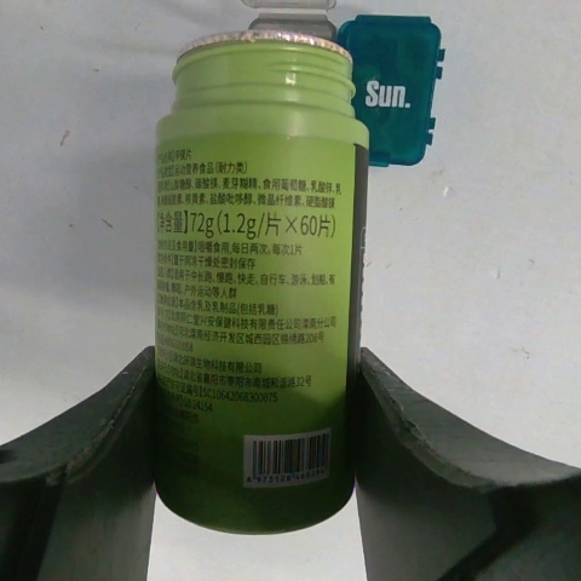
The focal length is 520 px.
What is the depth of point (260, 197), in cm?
10.2
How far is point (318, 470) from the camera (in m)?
0.11
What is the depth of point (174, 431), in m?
0.11
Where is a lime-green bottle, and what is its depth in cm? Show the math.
Position in the image: (260, 136)
Endpoints: (262, 30), (262, 531)
Size in the image = 531 - 30 = 501 px
Physical size ≈ 10.1 cm
Distance from the camera = focal length · physical size / size in the image = 520 · 10.1 / 501 = 10.5 cm
